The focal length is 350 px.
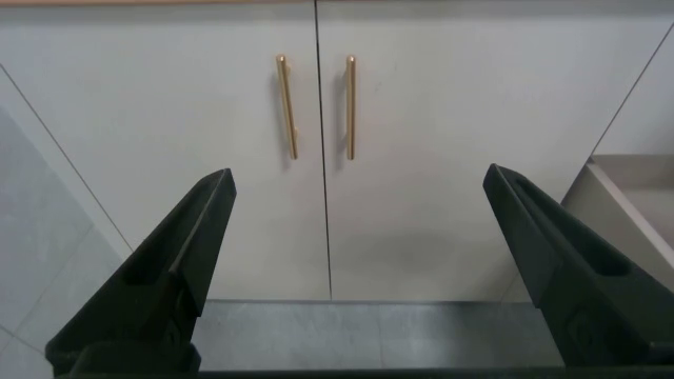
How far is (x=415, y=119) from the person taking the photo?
0.43 meters

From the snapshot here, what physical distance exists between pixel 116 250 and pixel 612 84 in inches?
32.01

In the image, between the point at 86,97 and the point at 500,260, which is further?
the point at 500,260

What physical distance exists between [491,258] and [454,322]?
0.26 meters

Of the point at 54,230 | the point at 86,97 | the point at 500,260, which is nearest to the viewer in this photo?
the point at 86,97

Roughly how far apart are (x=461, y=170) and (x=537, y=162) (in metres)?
0.11

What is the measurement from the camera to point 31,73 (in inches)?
15.70

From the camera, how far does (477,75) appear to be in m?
0.39

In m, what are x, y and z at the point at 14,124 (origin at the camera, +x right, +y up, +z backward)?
(-0.425, 0.092, -0.445)

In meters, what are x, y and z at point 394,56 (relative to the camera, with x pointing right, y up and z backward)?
(0.063, 0.152, -0.375)

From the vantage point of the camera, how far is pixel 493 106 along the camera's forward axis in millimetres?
420

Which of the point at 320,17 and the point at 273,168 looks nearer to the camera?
the point at 320,17

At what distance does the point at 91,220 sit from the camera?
1.927 feet

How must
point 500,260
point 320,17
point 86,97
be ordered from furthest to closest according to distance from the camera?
point 500,260
point 86,97
point 320,17

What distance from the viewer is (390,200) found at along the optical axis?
53.1 cm

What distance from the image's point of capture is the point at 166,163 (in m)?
0.48

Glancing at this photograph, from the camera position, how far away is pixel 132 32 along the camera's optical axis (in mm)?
359

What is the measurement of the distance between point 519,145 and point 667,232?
0.37 meters

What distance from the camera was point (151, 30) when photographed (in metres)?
0.36

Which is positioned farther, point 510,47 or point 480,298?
point 480,298

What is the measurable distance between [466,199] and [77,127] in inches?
22.03

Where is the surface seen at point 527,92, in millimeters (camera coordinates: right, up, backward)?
(227, 122, -406)

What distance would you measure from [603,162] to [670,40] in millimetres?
171
